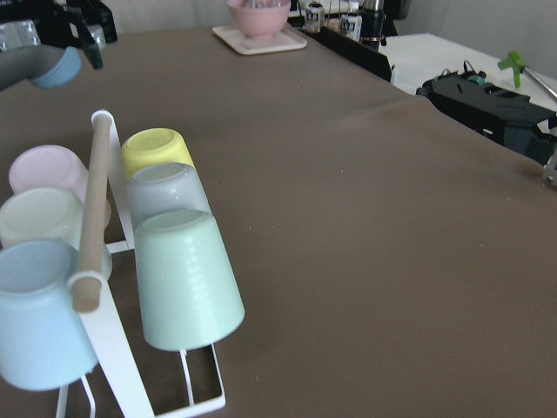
| the point at (x=113, y=274) range from camera | 18.0 inches |
| farther of the point at (x=108, y=317) and the point at (x=326, y=303) | the point at (x=326, y=303) |
| the point at (x=322, y=277)/the point at (x=311, y=50) closer to camera | the point at (x=322, y=277) |
| the point at (x=3, y=161) depth (from camera) | 25.9 inches |
| lens-to-point at (x=139, y=207) distance | 12.6 inches |
